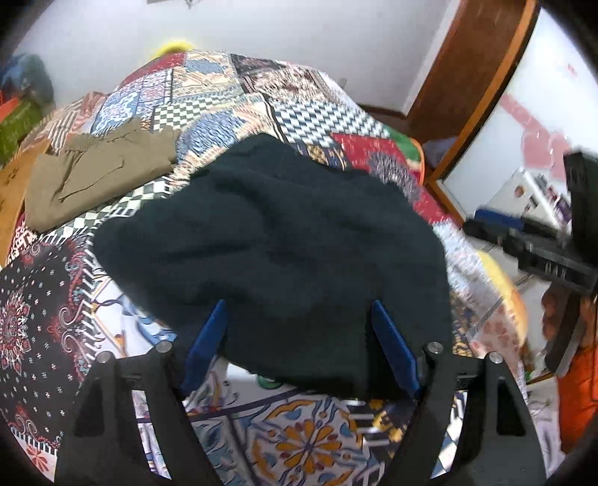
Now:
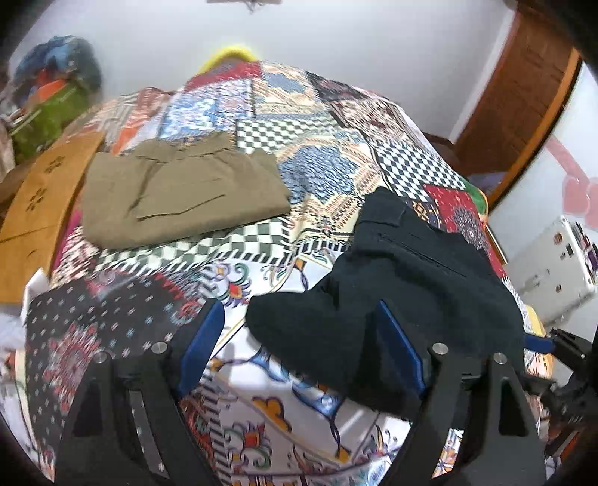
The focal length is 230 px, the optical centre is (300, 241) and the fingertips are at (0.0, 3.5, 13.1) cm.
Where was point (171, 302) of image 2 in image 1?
[66, 255]
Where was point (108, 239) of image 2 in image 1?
[40, 222]
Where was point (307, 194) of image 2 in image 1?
[187, 152]
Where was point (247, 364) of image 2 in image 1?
[114, 304]
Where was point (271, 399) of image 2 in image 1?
[123, 334]
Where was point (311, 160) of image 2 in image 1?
[200, 123]
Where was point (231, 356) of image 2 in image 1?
[105, 299]
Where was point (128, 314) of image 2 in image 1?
[41, 271]
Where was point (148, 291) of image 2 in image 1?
[57, 253]
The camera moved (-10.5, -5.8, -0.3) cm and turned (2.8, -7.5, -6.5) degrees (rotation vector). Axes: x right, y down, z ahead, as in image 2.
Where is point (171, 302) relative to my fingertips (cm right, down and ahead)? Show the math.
Match in image 1: (66, 255)
Lens distortion: too large to triangulate
Estimated depth ≈ 17.4 cm
Right of the camera ≈ -11.3 cm
Down from the camera ≈ 5.3 cm
Offset = (right, down, depth) - fingertips = (-11.3, 5.3, 17.4) - (0.0, 3.5, 13.1) = (-11.3, 1.8, 4.3) cm
Would closing now pinch that exact spot? no
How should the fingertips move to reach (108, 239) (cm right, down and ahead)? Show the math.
Match in image 1: (40, 222)
Lens distortion: too large to triangulate
Estimated depth ≈ 21.5 cm
Right of the camera ≈ -24.3 cm
Down from the camera ≈ -0.3 cm
Offset = (right, down, depth) - fingertips = (-24.3, -0.3, 21.5) - (0.0, 3.5, 13.1) = (-24.3, -3.8, 8.4) cm
Would closing now pinch that exact spot? no
